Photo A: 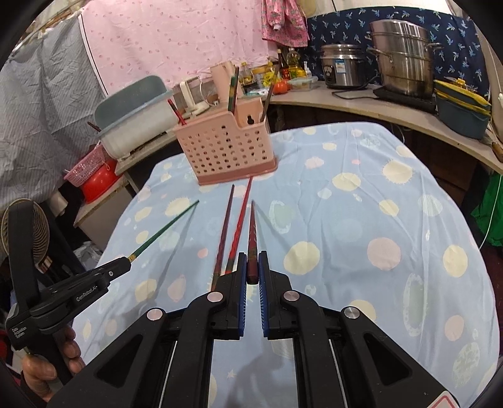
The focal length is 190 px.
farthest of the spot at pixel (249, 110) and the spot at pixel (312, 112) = spot at pixel (312, 112)
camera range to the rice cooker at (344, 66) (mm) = 689
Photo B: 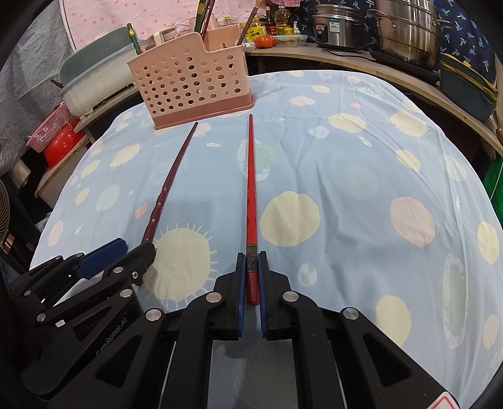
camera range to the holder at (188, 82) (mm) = 238
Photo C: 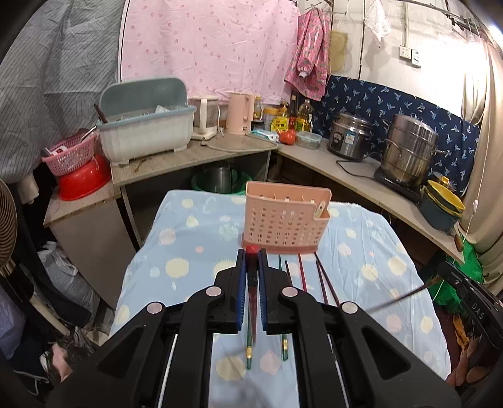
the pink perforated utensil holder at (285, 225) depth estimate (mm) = 397
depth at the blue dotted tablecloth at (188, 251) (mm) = 416
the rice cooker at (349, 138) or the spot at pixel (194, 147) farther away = rice cooker at (349, 138)
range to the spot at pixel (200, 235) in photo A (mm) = 318
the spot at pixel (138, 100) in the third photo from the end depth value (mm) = 781
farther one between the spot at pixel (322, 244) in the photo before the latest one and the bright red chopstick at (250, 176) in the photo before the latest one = bright red chopstick at (250, 176) in the photo before the latest one
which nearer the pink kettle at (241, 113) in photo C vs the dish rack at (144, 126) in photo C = dish rack
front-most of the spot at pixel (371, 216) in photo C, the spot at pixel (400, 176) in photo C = spot at pixel (371, 216) in photo C
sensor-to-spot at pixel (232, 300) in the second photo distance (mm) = 77
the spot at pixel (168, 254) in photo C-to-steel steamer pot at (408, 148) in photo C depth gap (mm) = 241
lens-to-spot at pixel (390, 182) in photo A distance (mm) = 274
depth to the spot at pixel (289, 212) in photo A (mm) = 299
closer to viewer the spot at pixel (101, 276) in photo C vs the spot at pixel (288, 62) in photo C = spot at pixel (101, 276) in photo C
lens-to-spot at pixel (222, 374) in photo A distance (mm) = 146
